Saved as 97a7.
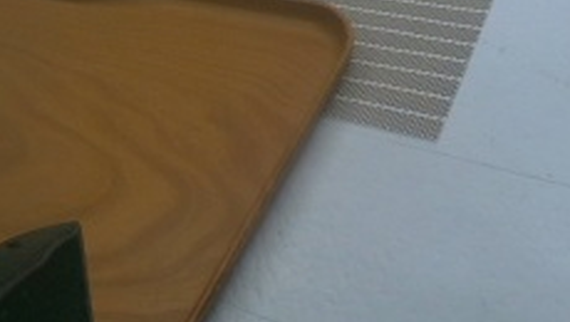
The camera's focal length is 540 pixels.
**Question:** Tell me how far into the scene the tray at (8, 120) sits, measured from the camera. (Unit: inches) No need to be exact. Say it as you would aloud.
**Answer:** eleven inches

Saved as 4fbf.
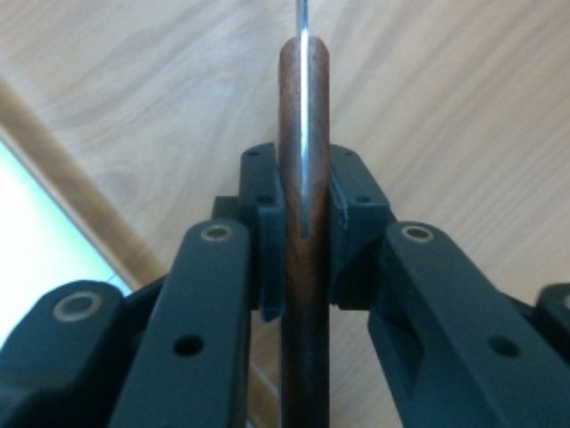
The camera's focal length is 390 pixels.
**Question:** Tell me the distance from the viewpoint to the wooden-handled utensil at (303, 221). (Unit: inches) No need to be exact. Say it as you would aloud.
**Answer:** four inches

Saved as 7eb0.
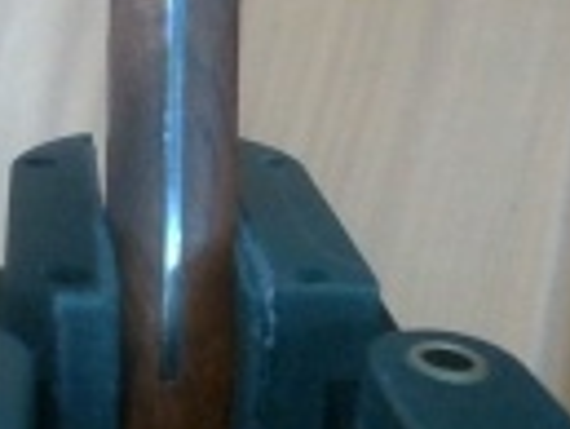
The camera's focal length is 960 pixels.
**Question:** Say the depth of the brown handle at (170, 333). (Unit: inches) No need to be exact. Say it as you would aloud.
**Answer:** four inches

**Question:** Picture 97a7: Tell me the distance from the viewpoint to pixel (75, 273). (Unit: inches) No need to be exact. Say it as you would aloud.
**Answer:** three inches

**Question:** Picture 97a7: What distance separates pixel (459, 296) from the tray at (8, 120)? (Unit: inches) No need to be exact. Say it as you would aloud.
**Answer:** nine inches

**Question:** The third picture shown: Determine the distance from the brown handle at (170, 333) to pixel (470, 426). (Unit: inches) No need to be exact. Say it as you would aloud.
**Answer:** one inch

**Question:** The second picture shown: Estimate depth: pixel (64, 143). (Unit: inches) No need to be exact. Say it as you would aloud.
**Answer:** four inches

